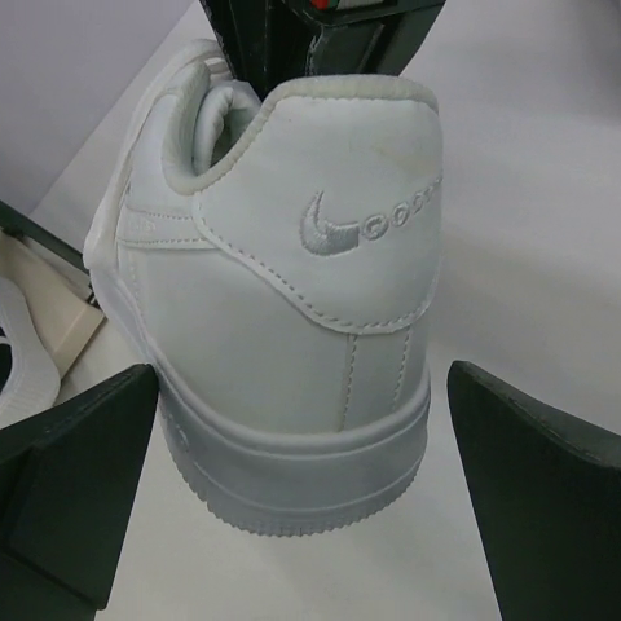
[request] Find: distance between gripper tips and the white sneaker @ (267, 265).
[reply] The gap is 5.2 cm.
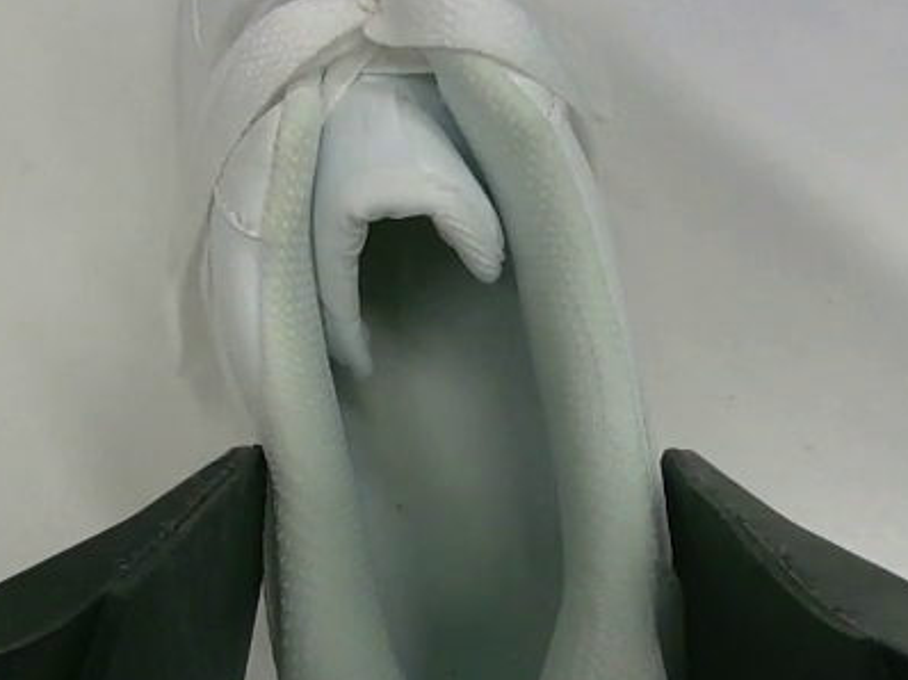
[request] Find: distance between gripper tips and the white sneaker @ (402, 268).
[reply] The gap is 10.4 cm.
